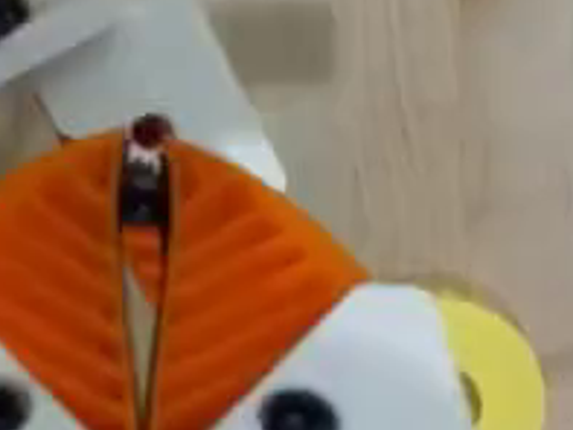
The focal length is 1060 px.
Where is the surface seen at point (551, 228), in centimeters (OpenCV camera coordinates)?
(10.5, 0.4, 45.5)

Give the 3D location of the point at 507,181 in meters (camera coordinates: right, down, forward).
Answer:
(0.087, -0.014, 0.447)

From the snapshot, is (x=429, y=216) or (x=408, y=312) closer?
(x=408, y=312)

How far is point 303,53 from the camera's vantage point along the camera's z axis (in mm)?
418

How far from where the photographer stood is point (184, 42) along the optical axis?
22.6 centimetres

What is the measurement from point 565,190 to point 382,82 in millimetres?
88

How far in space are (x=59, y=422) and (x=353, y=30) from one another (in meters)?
0.309

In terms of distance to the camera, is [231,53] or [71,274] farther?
[231,53]

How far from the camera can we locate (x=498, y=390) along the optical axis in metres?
0.445

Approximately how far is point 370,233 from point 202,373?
0.955ft

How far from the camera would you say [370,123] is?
1.409 feet

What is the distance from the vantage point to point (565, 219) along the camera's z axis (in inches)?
17.93

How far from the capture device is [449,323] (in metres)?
0.436

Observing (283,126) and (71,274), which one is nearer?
(71,274)

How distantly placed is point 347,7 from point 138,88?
0.680 feet

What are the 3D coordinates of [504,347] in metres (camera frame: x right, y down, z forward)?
(0.083, 0.051, 0.442)

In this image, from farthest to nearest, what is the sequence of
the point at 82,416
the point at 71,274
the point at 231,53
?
1. the point at 231,53
2. the point at 71,274
3. the point at 82,416

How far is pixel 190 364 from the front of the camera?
0.498 feet

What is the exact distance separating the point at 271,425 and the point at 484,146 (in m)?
0.315

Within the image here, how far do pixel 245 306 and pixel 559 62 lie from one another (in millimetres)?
308

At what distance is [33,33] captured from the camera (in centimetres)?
20.6

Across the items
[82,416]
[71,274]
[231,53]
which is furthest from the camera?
[231,53]

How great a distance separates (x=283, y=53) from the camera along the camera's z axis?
16.39 inches
